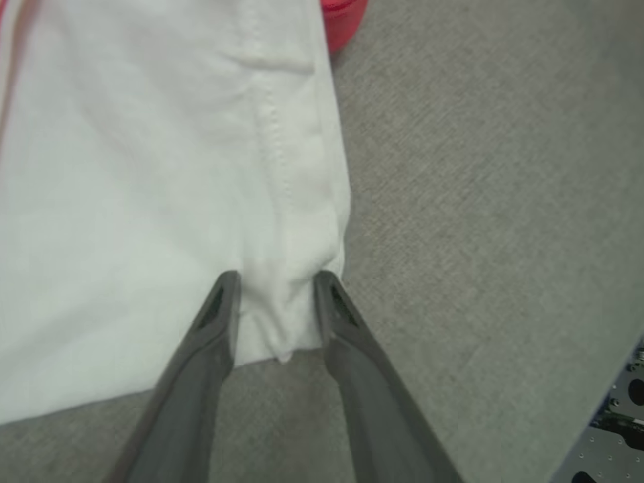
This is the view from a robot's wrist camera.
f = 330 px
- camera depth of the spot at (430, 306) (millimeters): 105
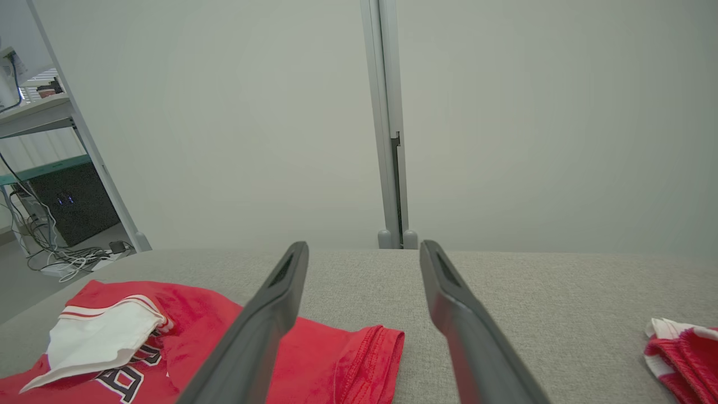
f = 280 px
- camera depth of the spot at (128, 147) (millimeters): 893
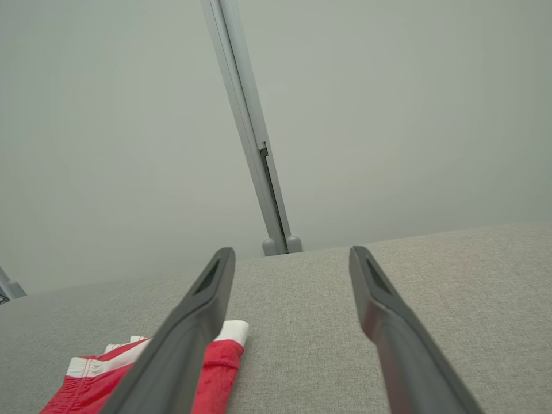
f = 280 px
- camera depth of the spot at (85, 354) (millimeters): 325
